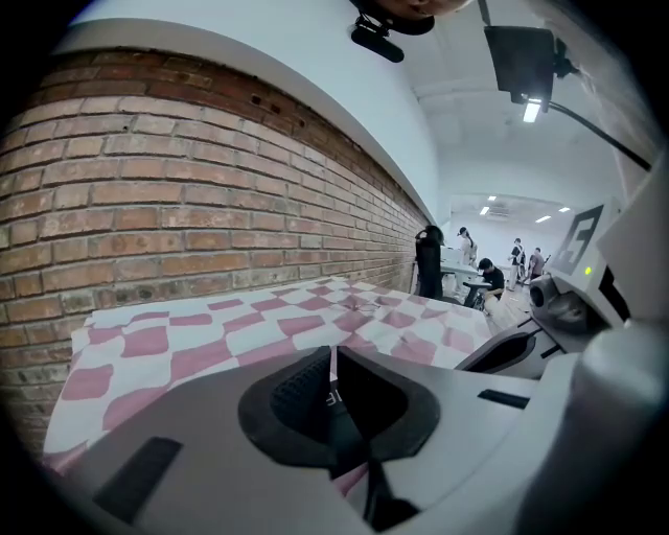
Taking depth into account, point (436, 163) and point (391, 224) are 2.15 metres apart.
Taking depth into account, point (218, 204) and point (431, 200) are 2.34 metres apart.
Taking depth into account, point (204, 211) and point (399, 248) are 1.47 metres apart.
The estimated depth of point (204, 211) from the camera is 0.32 metres.
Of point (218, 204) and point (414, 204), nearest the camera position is point (218, 204).
